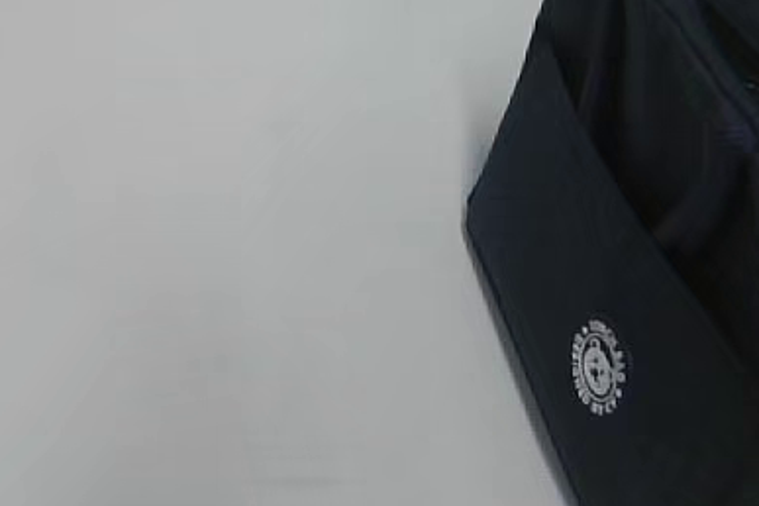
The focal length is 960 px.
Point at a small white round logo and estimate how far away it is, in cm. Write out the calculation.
Location: (599, 373)
Edge pixels: (593, 320), (604, 411)
Span in pixels = √((604 − 593)² + (411 − 320)²) = 92 px
Actual span ≈ 3.7 cm
Depth = focal length × actual span / span in pixels = 960 × 3.7 / 92 = 38.6 cm
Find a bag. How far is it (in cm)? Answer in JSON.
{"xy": [730, 210], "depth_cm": 33.3}
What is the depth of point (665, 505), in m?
0.364
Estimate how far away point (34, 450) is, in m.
0.438
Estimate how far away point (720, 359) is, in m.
0.335
